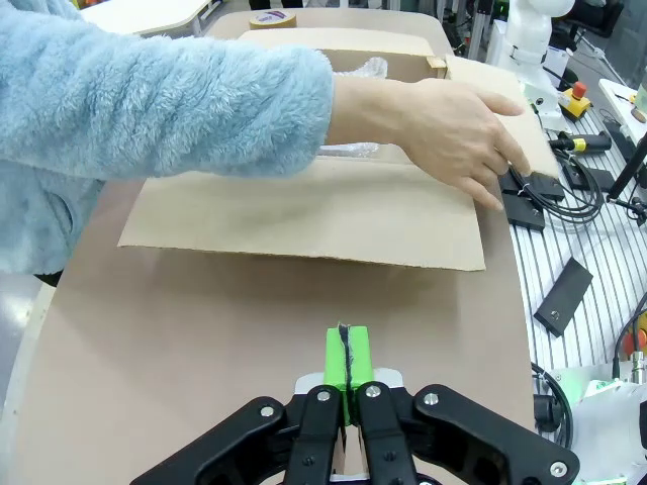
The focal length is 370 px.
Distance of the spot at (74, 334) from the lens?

0.374 m or so.

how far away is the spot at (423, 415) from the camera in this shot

Its depth is about 0.095 m.

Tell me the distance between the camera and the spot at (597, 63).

Estimated at 2.438 m.

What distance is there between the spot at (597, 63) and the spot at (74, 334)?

I get 4.051 m.

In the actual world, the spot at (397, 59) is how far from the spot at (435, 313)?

0.384 m

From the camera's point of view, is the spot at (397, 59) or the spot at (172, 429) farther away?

The spot at (397, 59) is farther.

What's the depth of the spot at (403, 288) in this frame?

Around 0.399 m.

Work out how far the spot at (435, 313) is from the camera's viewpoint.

Roughly 0.380 m from the viewpoint.

